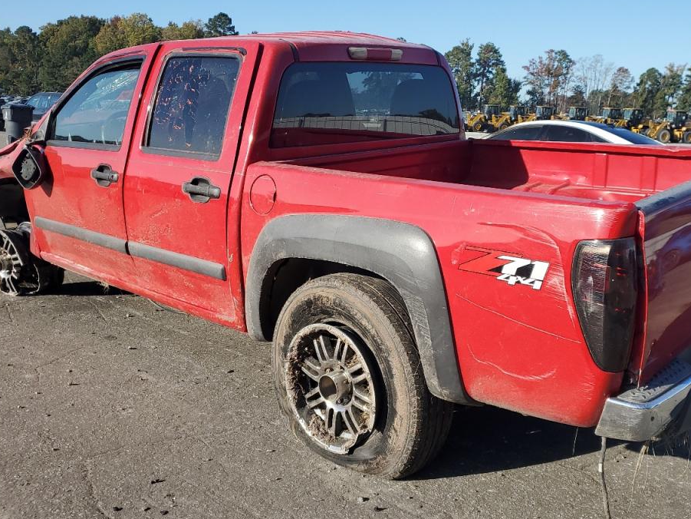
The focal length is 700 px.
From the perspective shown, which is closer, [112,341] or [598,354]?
[598,354]

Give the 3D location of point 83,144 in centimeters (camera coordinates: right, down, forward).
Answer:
(-176, -77, 483)

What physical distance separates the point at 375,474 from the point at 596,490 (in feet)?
3.26

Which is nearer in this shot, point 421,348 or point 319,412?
point 421,348

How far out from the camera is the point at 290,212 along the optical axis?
332 centimetres

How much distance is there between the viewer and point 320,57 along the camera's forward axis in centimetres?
394

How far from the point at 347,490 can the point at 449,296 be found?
1.03 meters

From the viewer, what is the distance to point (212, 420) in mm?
3743

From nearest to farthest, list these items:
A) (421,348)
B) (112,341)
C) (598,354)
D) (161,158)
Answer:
(598,354)
(421,348)
(161,158)
(112,341)

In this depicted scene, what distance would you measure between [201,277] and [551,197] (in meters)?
2.18

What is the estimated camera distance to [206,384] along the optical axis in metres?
4.21

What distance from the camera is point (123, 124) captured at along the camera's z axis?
4511 mm

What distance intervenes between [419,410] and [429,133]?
241cm

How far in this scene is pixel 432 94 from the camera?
190 inches

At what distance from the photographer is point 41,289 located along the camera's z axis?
19.3 feet

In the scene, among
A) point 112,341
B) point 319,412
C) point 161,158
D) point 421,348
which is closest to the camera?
point 421,348

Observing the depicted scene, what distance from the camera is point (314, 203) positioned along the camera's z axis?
3.19 metres

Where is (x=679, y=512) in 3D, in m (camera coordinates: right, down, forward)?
(1.42, 1.07, 2.90)

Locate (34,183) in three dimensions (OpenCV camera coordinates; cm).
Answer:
(-224, -54, 519)

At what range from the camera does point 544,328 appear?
2457 mm

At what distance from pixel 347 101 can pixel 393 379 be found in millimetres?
1912

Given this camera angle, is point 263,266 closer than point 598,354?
No

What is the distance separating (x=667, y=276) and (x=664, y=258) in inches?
3.1
